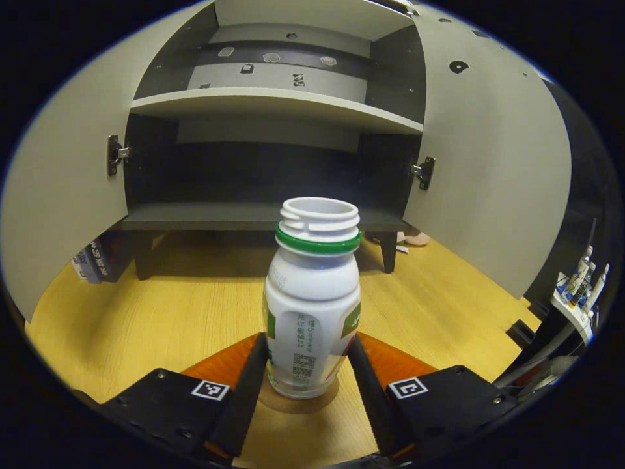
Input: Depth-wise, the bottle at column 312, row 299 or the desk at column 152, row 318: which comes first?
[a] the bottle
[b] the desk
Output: a
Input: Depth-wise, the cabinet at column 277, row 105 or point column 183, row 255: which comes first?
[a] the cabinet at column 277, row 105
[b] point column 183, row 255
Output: a
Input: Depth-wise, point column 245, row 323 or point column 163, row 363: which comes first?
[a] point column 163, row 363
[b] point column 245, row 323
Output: a
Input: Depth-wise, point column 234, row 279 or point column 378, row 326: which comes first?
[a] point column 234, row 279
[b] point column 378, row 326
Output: b
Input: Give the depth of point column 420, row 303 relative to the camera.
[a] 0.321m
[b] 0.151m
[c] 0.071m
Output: a
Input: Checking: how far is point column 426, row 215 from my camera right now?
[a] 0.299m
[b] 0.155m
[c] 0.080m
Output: a
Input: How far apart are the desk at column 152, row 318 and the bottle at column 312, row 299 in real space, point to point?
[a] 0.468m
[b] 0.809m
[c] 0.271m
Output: c
